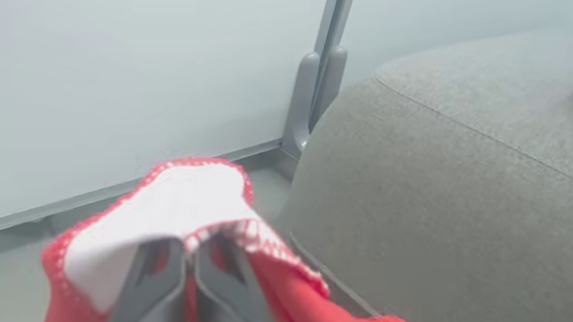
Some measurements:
Query: Nearer to camera: point (62, 188), or the large grey upholstered seat at (495, 275)? Reply in plain English.
Result: In the comparison between point (62, 188) and the large grey upholstered seat at (495, 275), the closer to the camera is the large grey upholstered seat at (495, 275).
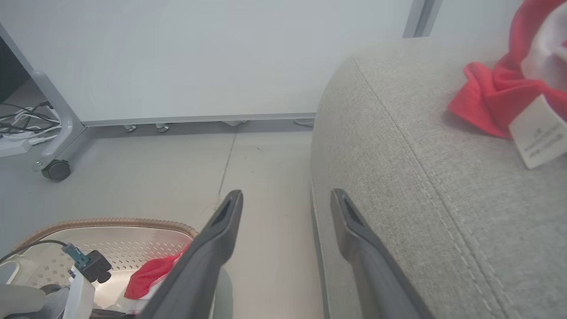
Query: Nearer to camera: point (237, 199), or the pale partition panel at (200, 57)? Reply in plain English.
Result: In the comparison between point (237, 199) and the pale partition panel at (200, 57), the closer to the camera is point (237, 199).
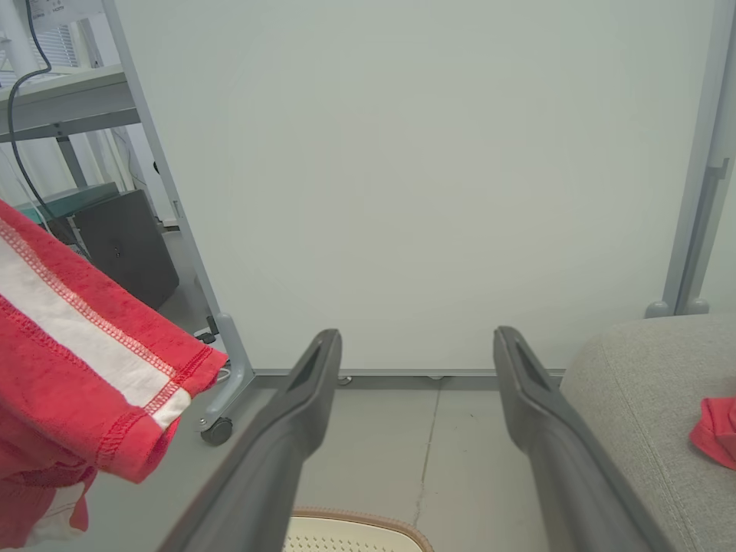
Query: Nearer to camera: point (323, 42), or the cream perforated basket at (360, 529)? Reply in plain English.
Result: In the comparison between point (323, 42) and the cream perforated basket at (360, 529), the closer to the camera is the cream perforated basket at (360, 529).
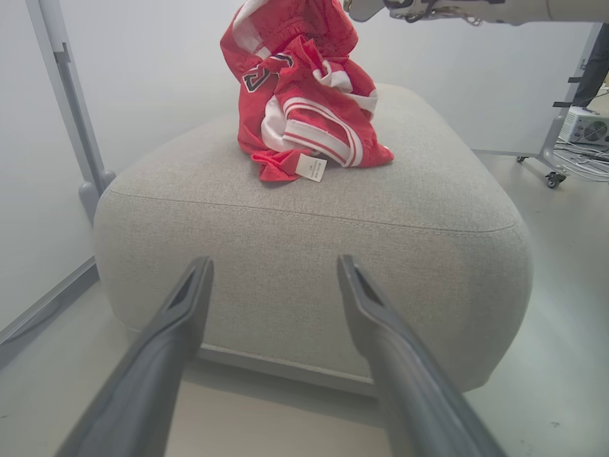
Query: Nearer to camera: the fan at (592, 127), or the clothing at (306, 94)? Reply in plain English.
Result: In the comparison between the fan at (592, 127) and the clothing at (306, 94), the closer to the camera is the clothing.
